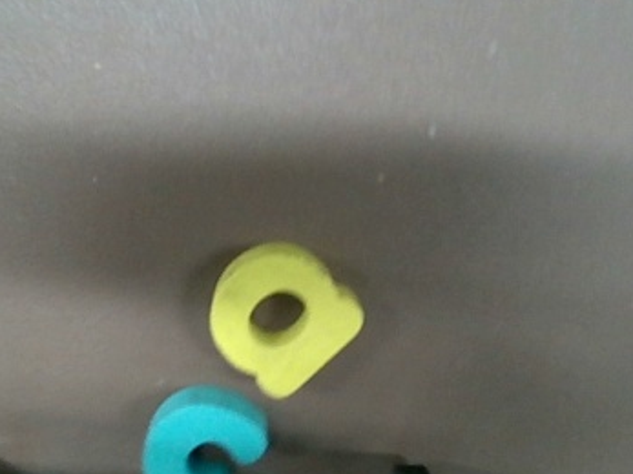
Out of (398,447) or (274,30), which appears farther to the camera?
(398,447)

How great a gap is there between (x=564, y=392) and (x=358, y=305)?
4.8 centimetres

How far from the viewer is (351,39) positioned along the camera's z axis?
0.419 ft

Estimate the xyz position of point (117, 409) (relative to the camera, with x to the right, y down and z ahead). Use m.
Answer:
(-0.041, 0.035, 0.142)

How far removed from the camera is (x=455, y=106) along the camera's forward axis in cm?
13.3

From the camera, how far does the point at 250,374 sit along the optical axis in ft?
0.469

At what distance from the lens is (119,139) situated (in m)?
0.128

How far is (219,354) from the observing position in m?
0.141

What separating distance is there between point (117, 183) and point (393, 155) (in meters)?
0.052

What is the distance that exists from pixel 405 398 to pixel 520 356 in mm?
24

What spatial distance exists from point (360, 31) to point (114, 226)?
58 millimetres

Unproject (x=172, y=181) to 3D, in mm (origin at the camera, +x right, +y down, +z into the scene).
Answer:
(-27, -10, 131)

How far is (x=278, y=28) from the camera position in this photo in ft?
0.413

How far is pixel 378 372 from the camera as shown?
0.145 m

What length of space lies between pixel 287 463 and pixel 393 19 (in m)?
0.091

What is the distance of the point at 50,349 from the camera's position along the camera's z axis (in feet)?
0.450

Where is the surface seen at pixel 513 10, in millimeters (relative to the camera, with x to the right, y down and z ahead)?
(35, -41, 129)

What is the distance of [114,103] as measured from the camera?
12.6cm

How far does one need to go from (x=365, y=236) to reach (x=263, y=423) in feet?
0.141
